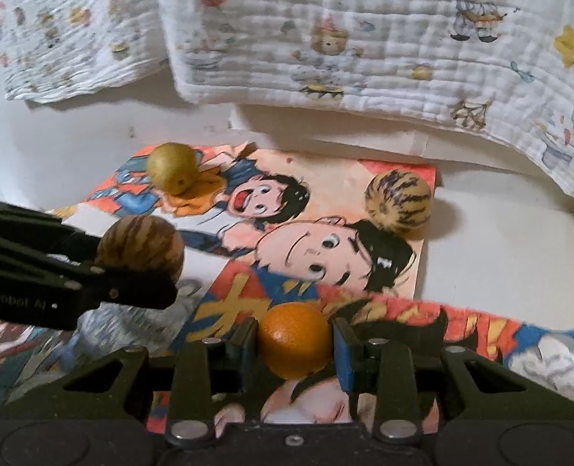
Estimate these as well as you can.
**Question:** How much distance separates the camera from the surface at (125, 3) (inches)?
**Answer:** Approximately 11.6 inches.

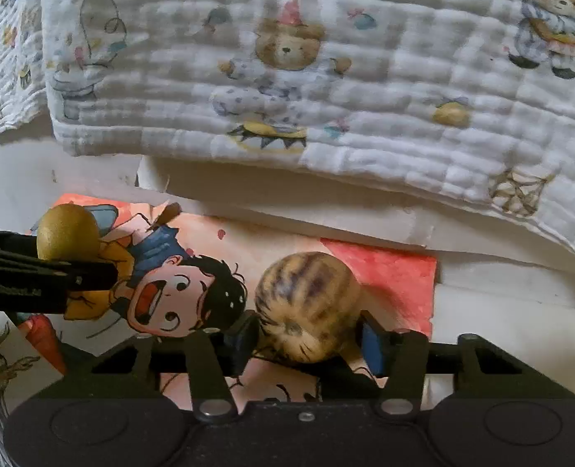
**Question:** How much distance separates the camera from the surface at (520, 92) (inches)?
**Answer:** Approximately 3.8 inches.

